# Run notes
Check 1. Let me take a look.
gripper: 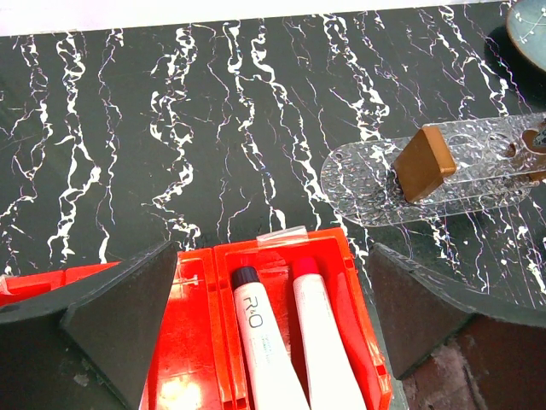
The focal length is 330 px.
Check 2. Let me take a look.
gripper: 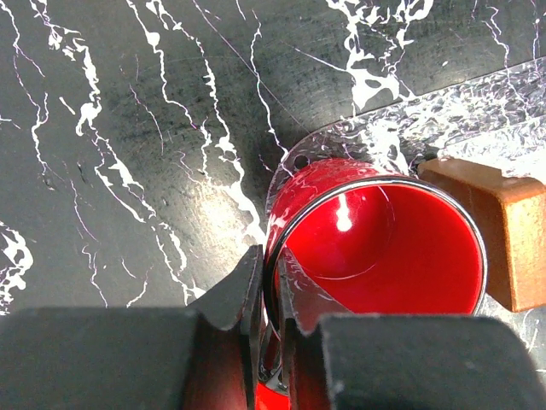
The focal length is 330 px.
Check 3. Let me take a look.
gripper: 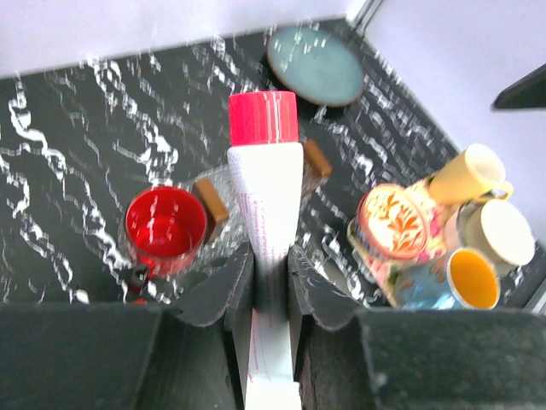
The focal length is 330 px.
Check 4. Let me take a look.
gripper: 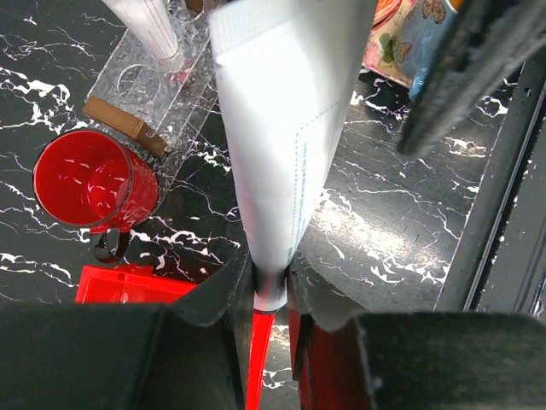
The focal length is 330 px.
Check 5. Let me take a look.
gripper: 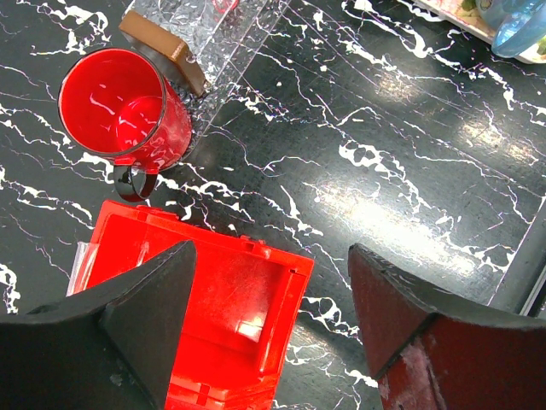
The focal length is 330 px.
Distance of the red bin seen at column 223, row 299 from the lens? 32.9 centimeters
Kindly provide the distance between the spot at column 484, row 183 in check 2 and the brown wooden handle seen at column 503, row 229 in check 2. 2.1 centimeters
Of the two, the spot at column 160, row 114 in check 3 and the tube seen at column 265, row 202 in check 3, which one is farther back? the spot at column 160, row 114 in check 3
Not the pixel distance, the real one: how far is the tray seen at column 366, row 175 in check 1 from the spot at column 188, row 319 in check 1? 27.3 centimeters
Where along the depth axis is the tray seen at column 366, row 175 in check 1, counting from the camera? 42.5 centimeters
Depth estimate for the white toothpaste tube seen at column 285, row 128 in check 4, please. 6.6 centimeters
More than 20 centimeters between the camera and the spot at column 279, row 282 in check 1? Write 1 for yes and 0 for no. 1
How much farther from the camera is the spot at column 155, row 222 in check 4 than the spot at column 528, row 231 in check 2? 24.1 centimeters
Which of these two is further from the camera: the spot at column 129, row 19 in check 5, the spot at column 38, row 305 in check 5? the spot at column 38, row 305 in check 5
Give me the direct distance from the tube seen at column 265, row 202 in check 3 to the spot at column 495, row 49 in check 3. 78.0 centimeters
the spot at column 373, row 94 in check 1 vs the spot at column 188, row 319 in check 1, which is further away the spot at column 373, row 94 in check 1
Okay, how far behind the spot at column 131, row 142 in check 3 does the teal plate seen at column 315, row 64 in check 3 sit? 20.4 centimeters
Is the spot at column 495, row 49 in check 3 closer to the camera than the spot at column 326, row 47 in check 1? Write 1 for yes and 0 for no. 0
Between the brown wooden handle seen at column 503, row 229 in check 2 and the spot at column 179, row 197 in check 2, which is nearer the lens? the brown wooden handle seen at column 503, row 229 in check 2
